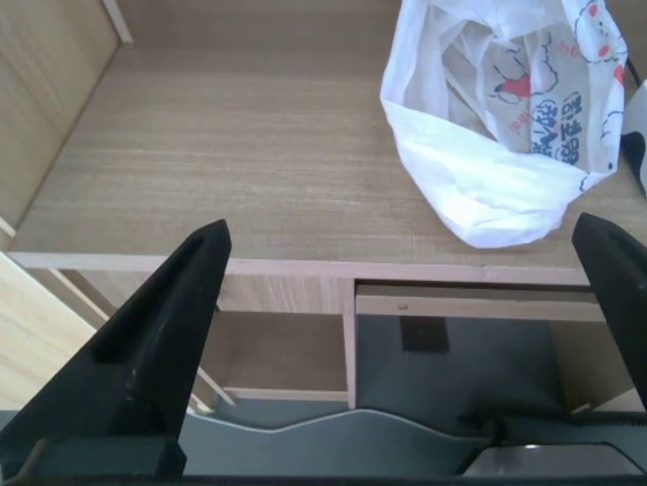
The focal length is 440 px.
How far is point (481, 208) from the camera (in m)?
0.39
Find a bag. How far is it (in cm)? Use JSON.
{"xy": [503, 93], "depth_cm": 52.8}
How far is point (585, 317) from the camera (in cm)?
53.3
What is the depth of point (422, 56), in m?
0.48
